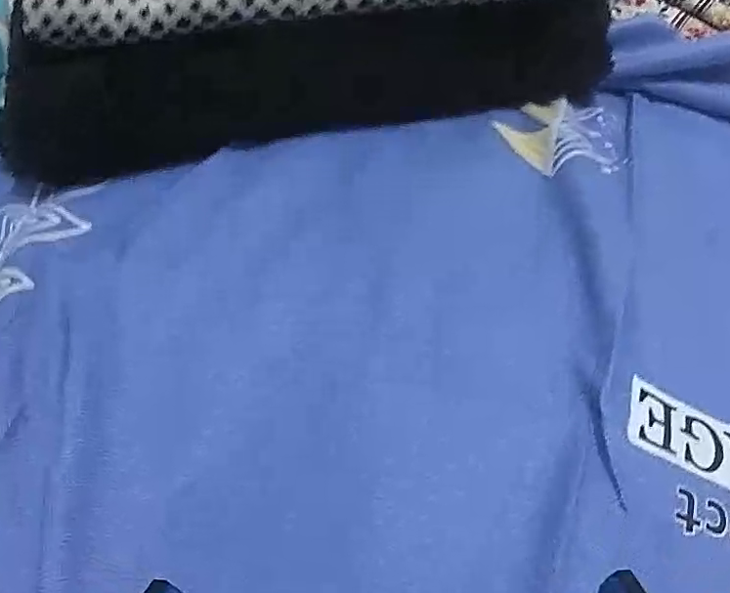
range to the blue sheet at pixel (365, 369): 25.6 centimetres.
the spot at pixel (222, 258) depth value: 30.7 centimetres.
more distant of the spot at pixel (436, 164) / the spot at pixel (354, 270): The spot at pixel (436, 164).
